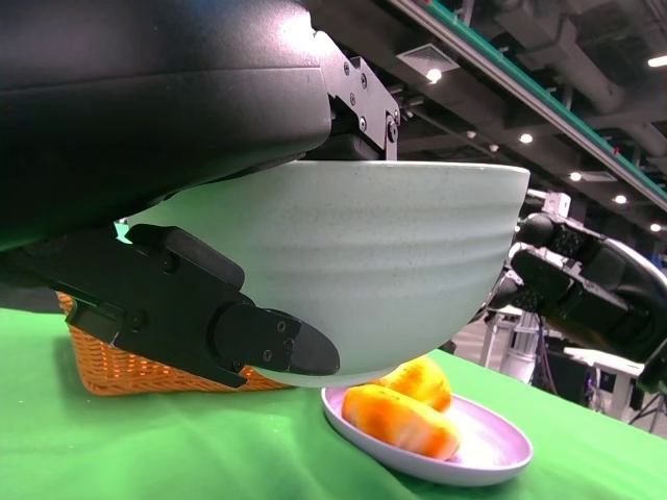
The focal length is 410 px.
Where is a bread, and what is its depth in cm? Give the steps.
Pixel: (399, 421)
Opposite edges: (345, 397), (457, 447)
Span in the image = √((457 - 345)² + (447 - 397)²) = 123 px
Actual span ≈ 10.2 cm
Distance from the camera = focal length × actual span / span in the image = 410 × 10.2 / 123 = 34.0 cm
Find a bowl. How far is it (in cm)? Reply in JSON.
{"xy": [309, 240], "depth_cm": 14.8}
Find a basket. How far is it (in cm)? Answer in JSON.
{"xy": [109, 372], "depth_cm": 34.7}
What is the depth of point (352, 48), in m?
4.737
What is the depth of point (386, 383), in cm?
37.3
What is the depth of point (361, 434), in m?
0.324
